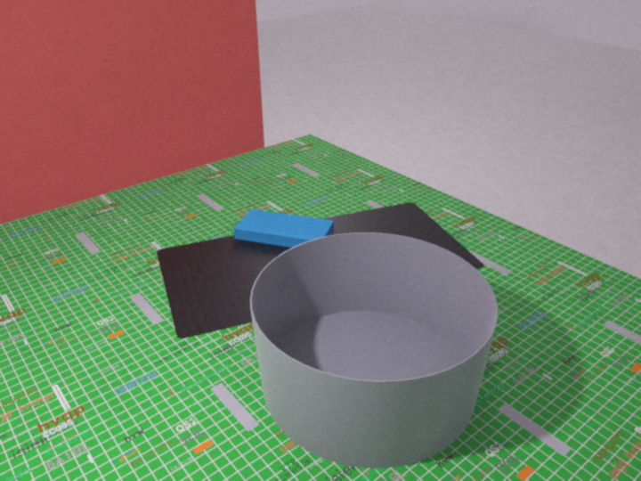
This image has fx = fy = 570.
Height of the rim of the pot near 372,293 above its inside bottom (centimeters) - 10 cm
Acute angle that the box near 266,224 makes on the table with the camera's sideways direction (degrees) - 17 degrees
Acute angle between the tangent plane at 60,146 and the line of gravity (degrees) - 0 degrees
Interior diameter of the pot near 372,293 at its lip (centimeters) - 23 cm
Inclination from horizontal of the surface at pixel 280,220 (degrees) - 0 degrees
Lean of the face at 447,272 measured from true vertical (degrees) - 2 degrees
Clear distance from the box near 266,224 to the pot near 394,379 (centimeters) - 14 cm
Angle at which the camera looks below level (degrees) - 31 degrees
